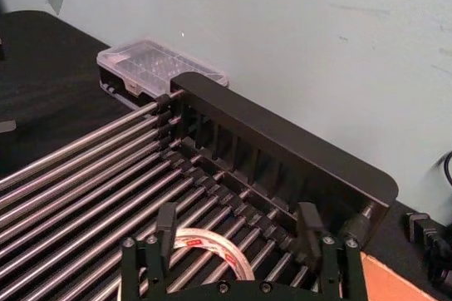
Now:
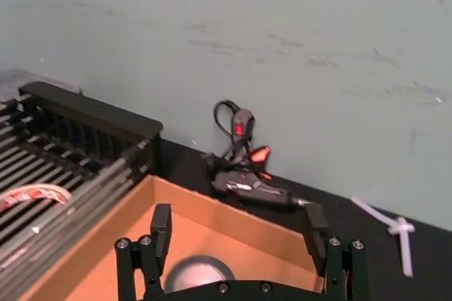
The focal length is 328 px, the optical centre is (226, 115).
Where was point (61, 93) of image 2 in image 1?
[225, 96]
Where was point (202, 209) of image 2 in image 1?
out of view
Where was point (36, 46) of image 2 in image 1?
[180, 19]
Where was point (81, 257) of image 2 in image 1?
out of view
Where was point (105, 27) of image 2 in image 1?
[292, 9]
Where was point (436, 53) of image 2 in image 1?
out of view
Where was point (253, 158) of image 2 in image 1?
out of view
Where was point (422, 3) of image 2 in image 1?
out of view
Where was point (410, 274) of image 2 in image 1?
out of view
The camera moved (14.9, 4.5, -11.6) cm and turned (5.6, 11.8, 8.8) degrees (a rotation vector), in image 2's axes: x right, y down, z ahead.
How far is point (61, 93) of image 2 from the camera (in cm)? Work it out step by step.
Same point in image 1: (225, 96)
Lens distortion: small
Without the rotation = (225, 96) rotated by (-5.6, -11.8, -8.8) degrees = (156, 134)
Parallax in x = 156 − 61 = 95 px
Pixels from centre = 156 − 226 = -70 px
Depth = (focal length × move right − pixels from centre × move ahead) ÷ parallax = (328 × 14.9 − (-70) × (-11.6)) ÷ 95 = (4887.2 − 812) ÷ 95 = 4075.2 ÷ 95 = 42.9 cm
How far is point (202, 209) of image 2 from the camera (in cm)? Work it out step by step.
Same point in image 1: out of view, so can't triangulate
Depth by eye ≈ 35.0 cm
